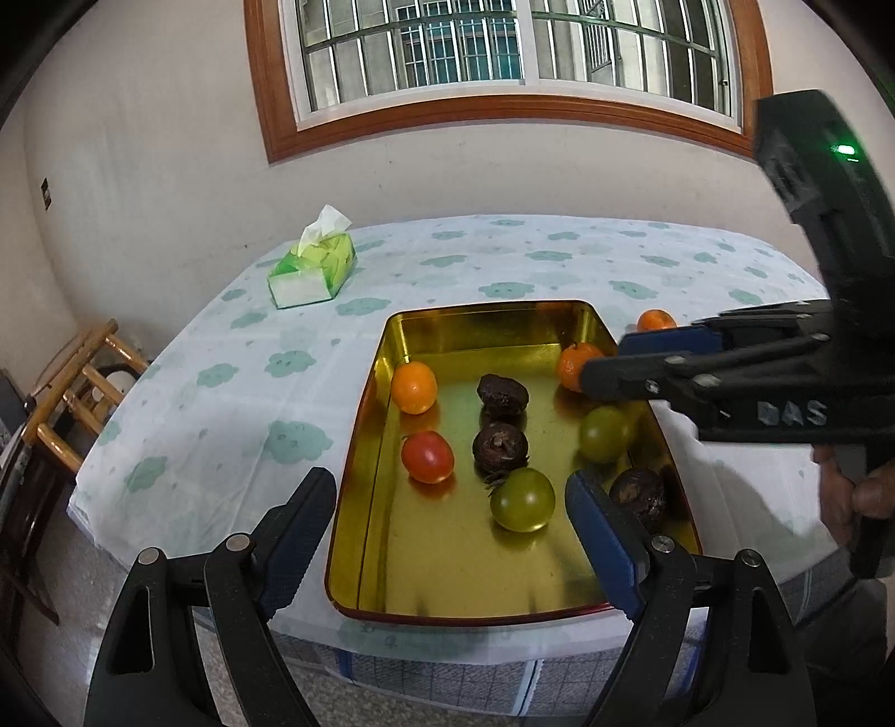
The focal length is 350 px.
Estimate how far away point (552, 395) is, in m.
0.26
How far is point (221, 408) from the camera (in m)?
0.29
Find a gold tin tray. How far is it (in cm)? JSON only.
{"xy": [414, 553], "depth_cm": 17.9}
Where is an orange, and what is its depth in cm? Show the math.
Position in the image: (414, 387)
Edge pixels: (414, 361), (414, 414)
Apparent span = 414 - 361 = 53 px
Physical span ≈ 3.9 cm
Depth = focal length × physical span / apparent span = 350 × 3.9 / 53 = 25.8 cm
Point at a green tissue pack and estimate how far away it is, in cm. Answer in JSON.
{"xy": [318, 263], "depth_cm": 41.5}
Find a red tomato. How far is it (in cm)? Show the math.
Position in the image: (427, 455)
Edge pixels: (413, 434), (442, 481)
Apparent span = √((442 - 413)² + (481 - 434)²) = 55 px
Physical span ≈ 3.4 cm
Depth = focal length × physical span / apparent span = 350 × 3.4 / 55 = 21.6 cm
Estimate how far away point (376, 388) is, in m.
0.23
